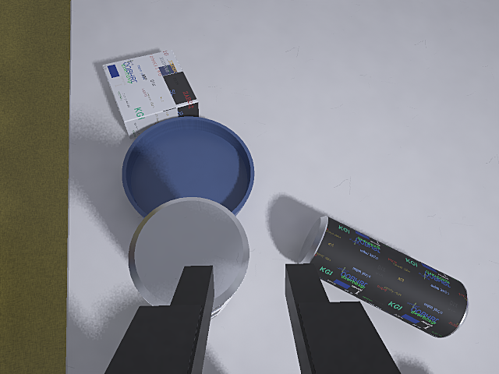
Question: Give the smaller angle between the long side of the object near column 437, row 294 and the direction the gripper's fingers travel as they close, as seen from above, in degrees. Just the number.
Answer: 27

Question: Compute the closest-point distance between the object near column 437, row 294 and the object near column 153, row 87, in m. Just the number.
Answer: 0.172

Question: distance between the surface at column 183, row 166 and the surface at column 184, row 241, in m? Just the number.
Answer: 0.162

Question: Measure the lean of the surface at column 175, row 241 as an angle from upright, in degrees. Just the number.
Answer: 90

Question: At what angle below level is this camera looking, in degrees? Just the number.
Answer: 63

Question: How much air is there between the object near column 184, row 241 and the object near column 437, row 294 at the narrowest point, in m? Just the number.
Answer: 0.059

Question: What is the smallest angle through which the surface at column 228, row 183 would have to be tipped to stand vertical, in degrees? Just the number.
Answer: 90

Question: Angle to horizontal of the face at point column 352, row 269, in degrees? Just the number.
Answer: 36

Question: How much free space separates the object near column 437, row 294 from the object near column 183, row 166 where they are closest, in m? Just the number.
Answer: 0.067

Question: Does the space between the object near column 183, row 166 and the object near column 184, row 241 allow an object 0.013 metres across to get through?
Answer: no

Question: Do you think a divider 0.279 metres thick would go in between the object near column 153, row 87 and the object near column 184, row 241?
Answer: no

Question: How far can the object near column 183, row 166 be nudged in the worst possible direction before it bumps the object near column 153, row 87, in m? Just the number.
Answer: 0.004

